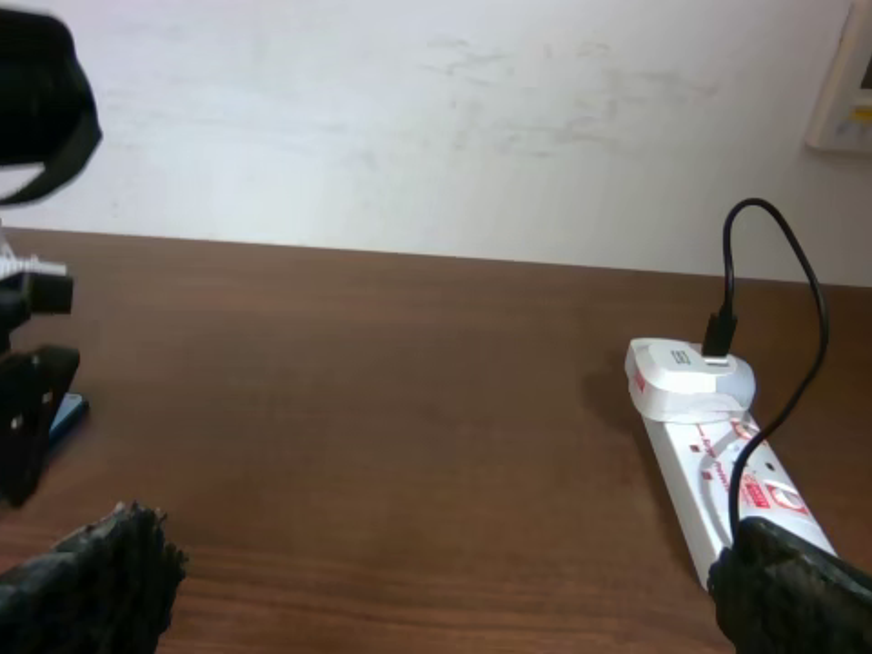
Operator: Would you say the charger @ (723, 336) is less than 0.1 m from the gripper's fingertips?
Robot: no
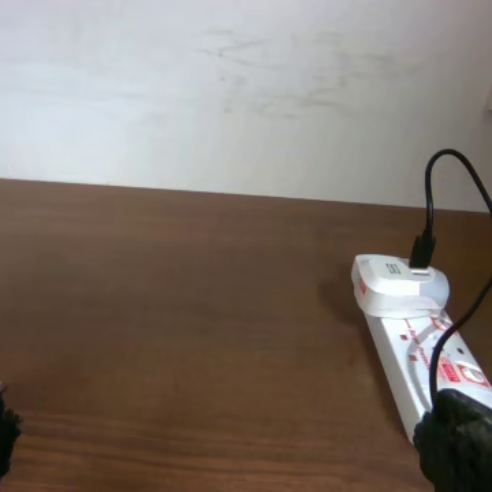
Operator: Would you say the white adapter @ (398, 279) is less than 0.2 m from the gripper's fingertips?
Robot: no
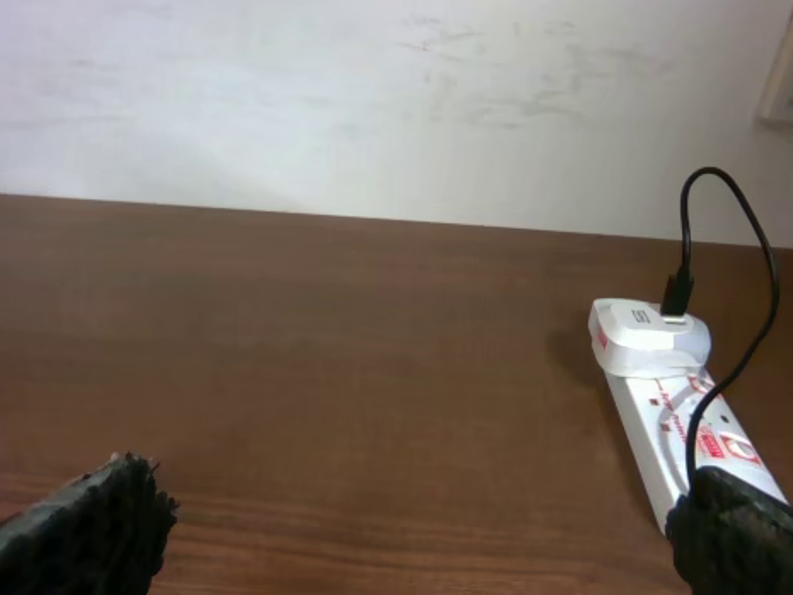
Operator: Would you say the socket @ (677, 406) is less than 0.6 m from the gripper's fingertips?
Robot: yes
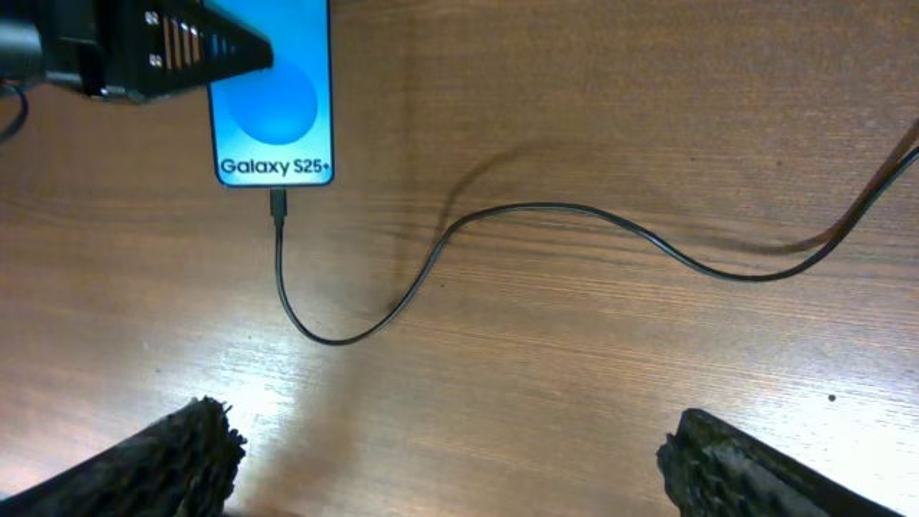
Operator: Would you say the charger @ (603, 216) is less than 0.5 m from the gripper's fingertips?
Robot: yes
